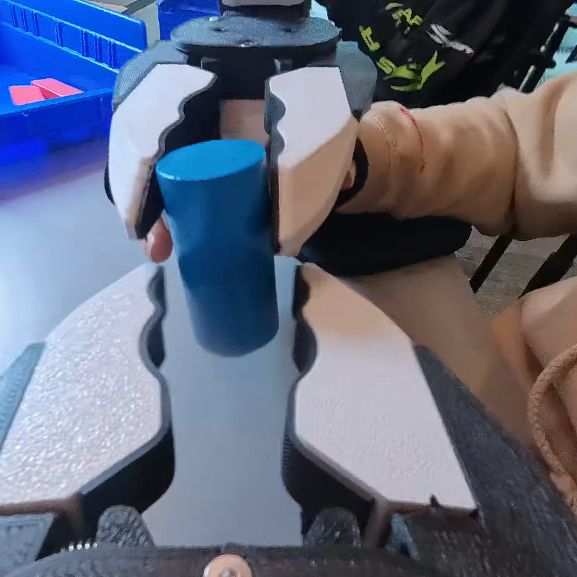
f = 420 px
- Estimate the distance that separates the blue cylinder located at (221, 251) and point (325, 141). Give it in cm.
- 4.5 cm
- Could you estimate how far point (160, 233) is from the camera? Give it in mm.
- 161 mm
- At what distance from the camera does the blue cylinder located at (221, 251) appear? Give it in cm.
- 10.8 cm
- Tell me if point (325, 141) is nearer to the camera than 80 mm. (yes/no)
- no
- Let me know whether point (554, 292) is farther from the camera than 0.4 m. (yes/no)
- no
